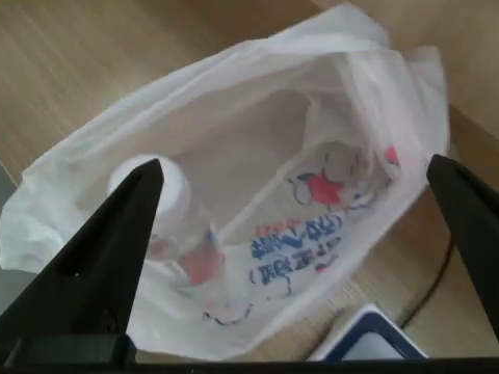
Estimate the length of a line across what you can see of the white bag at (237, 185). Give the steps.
Physical size ≈ 21.5 cm
Edge pixels: (162, 78), (318, 300)
Apparent size = √((318 - 162)² + (300 - 78)²) = 271 px
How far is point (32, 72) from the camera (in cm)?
43.2
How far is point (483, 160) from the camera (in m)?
0.40
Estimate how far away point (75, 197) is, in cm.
27.3
